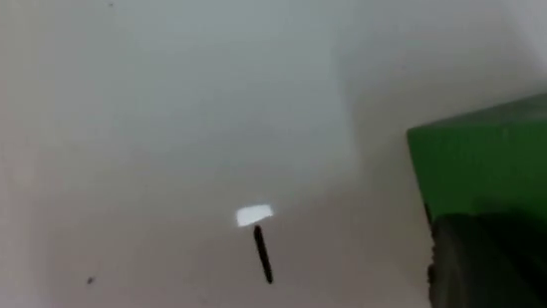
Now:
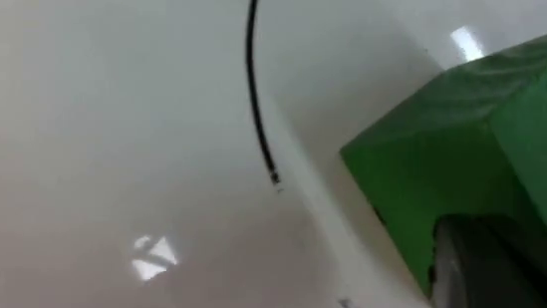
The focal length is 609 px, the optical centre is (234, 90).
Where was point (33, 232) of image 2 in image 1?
[487, 95]
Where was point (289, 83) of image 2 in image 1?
out of view
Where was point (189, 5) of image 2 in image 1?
out of view
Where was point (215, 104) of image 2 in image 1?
out of view
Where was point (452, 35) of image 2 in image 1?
out of view
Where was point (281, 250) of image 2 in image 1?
out of view
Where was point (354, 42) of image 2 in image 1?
out of view
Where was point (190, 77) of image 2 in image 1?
out of view
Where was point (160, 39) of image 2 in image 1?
out of view
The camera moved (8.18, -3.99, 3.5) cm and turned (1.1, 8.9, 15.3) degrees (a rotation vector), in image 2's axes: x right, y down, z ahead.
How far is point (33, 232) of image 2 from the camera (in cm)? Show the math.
Same point in image 1: (487, 95)
Lens distortion: small
Corrected for the turn = (487, 95) rotated by (-1.1, -8.9, -15.3) degrees = (377, 55)
Disparity in x = 377 - 33 = 344 px
Pixels from centre = 377 - 234 = 143 px
Depth = (focal length × move right - pixels from centre × move ahead) / disparity = (609 × 8.18 - 143 × 3.5) / 344 = (4981.62 - 500.5) / 344 = 4481.12 / 344 = 13.0 cm
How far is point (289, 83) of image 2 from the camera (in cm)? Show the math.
Same point in image 1: out of view, so can't triangulate
Estimated depth ≈ 16.6 cm
